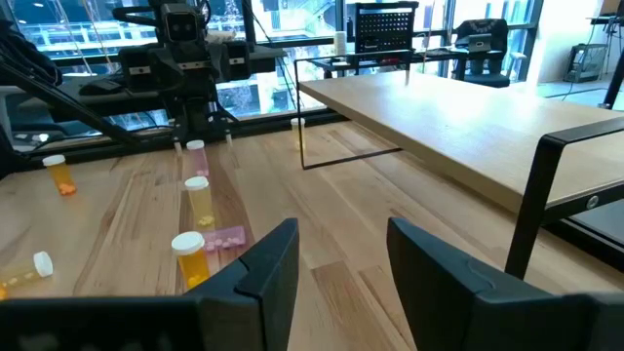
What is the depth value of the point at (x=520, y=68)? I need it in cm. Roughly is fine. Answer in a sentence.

The image puts the point at (x=520, y=68) at a depth of 364 cm.

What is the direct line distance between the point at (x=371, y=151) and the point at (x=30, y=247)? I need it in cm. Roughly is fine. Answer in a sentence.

As the crow flies, the point at (x=371, y=151) to the point at (x=30, y=247) is 52 cm.

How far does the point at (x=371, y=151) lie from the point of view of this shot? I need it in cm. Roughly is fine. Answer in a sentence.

The z-distance from the camera to the point at (x=371, y=151) is 60 cm.

